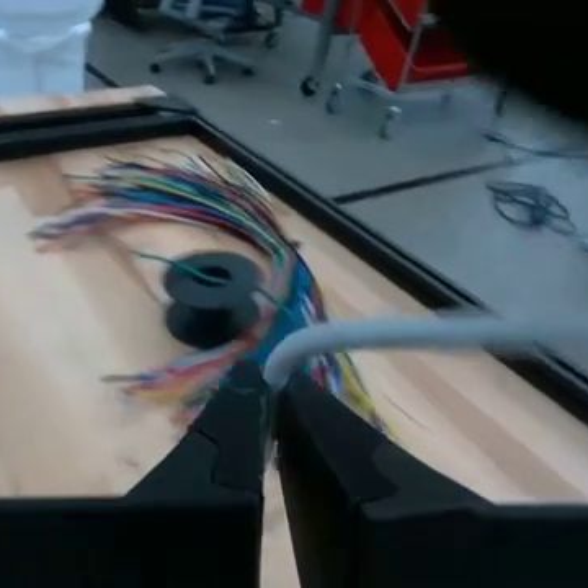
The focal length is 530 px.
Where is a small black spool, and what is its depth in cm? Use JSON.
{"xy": [213, 311], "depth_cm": 32.6}
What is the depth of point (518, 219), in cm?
220.6
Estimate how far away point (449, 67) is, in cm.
286.4
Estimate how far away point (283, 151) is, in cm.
257.5
